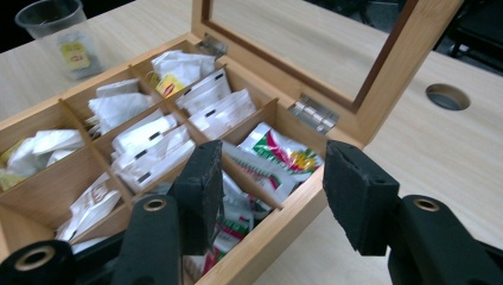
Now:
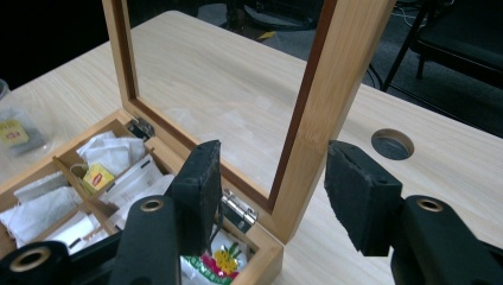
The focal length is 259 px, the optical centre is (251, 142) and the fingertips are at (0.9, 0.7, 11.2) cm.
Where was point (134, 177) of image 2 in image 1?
[207, 87]
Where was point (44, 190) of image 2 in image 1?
[121, 93]
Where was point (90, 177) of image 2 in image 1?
[163, 86]
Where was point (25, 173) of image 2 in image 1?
[104, 76]
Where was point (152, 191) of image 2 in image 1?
[222, 105]
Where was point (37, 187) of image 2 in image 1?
[115, 88]
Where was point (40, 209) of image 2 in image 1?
[122, 105]
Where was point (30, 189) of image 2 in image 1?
[110, 88]
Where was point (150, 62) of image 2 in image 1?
out of view
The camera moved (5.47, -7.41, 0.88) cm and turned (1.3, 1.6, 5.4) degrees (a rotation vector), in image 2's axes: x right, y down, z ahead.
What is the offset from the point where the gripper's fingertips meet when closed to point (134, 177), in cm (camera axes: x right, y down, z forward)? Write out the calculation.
In image 1: (207, 87)
Lens distortion: small
With the camera's turn undone = (207, 87) rotated by (-1.3, -1.6, -5.4) degrees = (195, 98)
Shift in y = 98 − 177 = -79 px
Pixels from centre = 98 − 142 = -44 px
Depth = (focal length × move down − pixels from centre × move ahead) / shift = (259 × (-7.41) − (-44) × 0.88) / (-79) = (-1919.19 − (-38.72)) / (-79) = -1880.47 / (-79) = 23.8 cm
Right of the camera = (x − centre x) × depth / focal length = (134 − 251) × 23.8 / 259 = -10.8 cm
Down from the camera = (y − centre y) × depth / focal length = (177 − 142) × 23.8 / 259 = 3.2 cm
From the fingertips = (right, down, depth) − fingertips = (-10.8, 3.2, 23.8) − (0.9, 0.7, 11.2) = (-11.7, 2.5, 12.6) cm
Between the fingers? no
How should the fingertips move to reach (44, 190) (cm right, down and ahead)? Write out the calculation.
In image 1: (121, 93)
Lens distortion: small
With the camera's turn undone = (121, 93) rotated by (-1.3, -1.6, -5.4) degrees = (108, 111)
Shift in y = 111 − 190 = -79 px
Pixels from centre = 111 − 142 = -31 px
Depth = (focal length × move down − pixels from centre × move ahead) / shift = (259 × (-7.41) − (-31) × 0.88) / (-79) = (-1919.19 − (-27.28)) / (-79) = -1891.91 / (-79) = 23.9 cm
Right of the camera ≈ -19.3 cm
Down from the camera ≈ 4.5 cm
From the fingertips = (right, down, depth) − fingertips = (-19.3, 4.5, 23.9) − (0.9, 0.7, 11.2) = (-20.2, 3.8, 12.7) cm
Between the fingers? no
